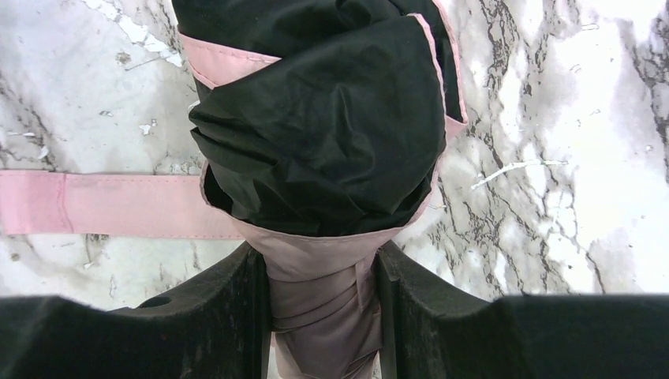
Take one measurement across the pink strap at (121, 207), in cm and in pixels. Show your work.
True span ≈ 2.9 cm
Opposite edges: (121, 234), (122, 174)
Span in the image = √((122 − 121)² + (234 − 174)²) = 60 px
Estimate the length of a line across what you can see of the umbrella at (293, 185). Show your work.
True span ≈ 7.5 cm
Opposite edges: (204, 198), (437, 165)
Span in the image = √((437 − 204)² + (198 − 165)²) = 235 px
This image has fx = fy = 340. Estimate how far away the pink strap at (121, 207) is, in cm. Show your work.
Distance = focal length × true span ÷ span in the image = 340 × 2.9 ÷ 60 = 16.4 cm
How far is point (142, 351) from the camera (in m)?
0.051
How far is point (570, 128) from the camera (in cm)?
14.8
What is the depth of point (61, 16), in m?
0.144
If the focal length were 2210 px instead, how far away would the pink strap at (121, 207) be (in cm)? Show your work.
Distance = focal length × true span ÷ span in the image = 2210 × 2.9 ÷ 60 = 106.8 cm
